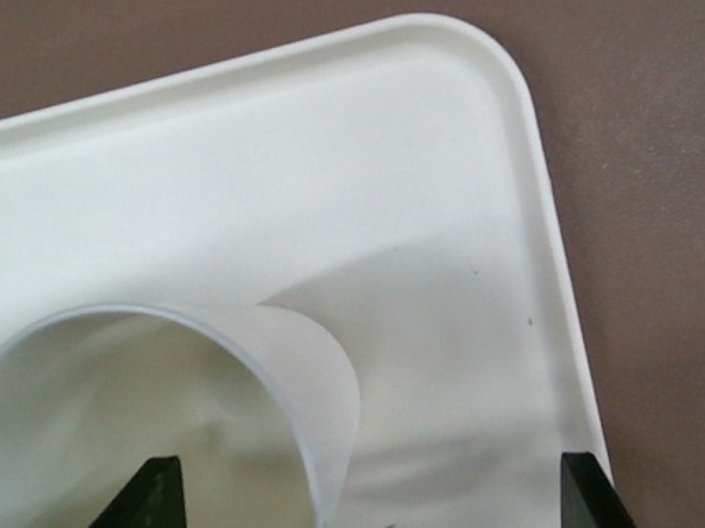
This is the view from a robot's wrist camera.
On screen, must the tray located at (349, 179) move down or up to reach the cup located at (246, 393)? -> Down.
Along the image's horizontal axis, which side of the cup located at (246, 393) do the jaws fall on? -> Right.
